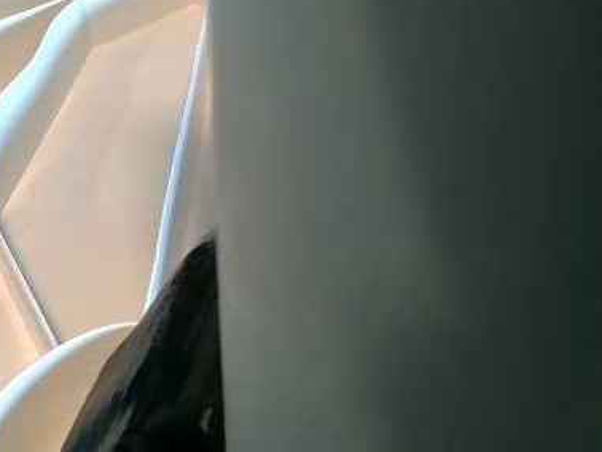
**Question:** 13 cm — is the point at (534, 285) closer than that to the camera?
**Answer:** Yes

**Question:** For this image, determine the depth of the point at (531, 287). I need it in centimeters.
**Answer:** 6.1 cm

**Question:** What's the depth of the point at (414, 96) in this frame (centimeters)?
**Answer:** 6.0 cm

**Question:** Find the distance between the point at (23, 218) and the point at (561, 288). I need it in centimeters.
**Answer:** 17.2 cm

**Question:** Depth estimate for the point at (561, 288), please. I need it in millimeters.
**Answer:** 60 mm

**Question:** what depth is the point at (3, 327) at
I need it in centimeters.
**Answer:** 15.6 cm

